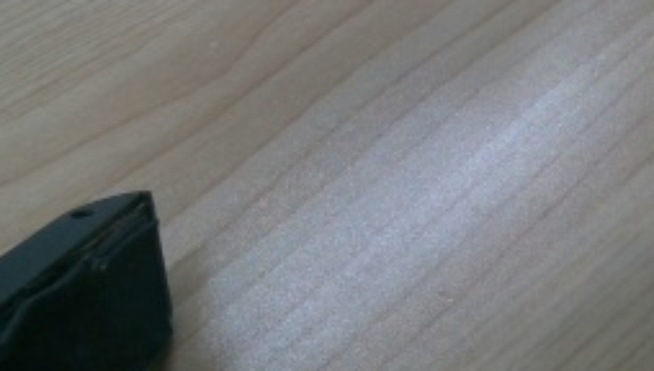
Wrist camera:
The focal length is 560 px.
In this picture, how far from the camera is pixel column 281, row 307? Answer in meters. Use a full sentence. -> The range from the camera to pixel column 281, row 307 is 0.097 m.
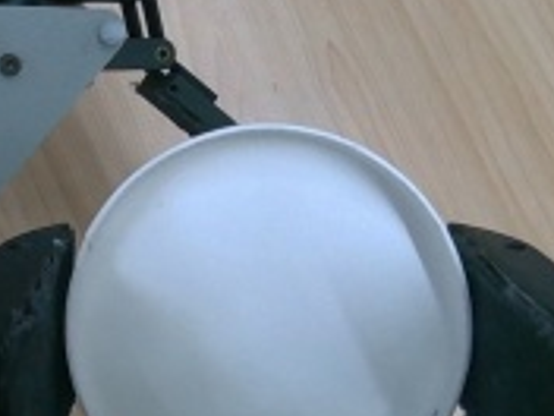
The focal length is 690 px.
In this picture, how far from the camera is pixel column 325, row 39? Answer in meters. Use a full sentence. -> The range from the camera to pixel column 325, row 39 is 0.368 m.
